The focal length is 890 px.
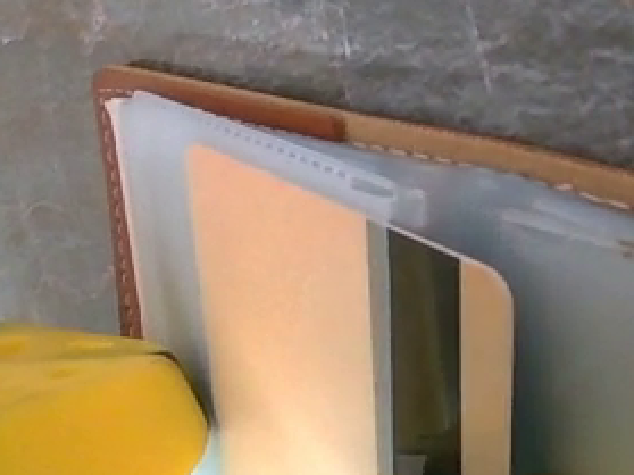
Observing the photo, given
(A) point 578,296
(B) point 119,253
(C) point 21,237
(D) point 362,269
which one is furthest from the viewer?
(C) point 21,237

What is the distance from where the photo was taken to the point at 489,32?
0.082 meters

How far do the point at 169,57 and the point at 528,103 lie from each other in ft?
0.208

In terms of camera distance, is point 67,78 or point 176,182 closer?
point 176,182

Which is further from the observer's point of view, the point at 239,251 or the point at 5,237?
the point at 5,237

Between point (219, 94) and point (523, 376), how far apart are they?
57 mm

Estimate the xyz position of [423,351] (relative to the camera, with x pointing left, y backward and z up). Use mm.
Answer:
(-11, -94, -12)

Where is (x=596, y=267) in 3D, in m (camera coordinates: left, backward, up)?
(-0.025, -0.076, -0.003)

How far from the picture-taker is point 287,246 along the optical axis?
11.0cm

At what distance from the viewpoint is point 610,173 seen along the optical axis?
76 mm

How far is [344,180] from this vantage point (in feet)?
0.325

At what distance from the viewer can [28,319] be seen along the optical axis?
210 mm

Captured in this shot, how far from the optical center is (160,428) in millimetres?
126

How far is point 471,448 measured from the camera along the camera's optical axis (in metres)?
0.089

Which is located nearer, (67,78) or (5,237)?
(67,78)

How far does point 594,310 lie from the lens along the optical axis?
0.252ft

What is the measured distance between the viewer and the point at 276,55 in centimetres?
11.0

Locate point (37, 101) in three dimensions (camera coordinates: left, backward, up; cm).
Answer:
(5.0, -16.8, 2.5)

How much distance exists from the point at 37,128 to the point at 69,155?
0.039 ft

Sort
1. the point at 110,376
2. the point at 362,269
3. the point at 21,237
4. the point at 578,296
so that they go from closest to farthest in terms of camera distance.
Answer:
the point at 578,296
the point at 362,269
the point at 110,376
the point at 21,237

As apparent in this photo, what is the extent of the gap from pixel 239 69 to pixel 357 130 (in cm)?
2.3

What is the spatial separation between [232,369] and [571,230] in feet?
0.212
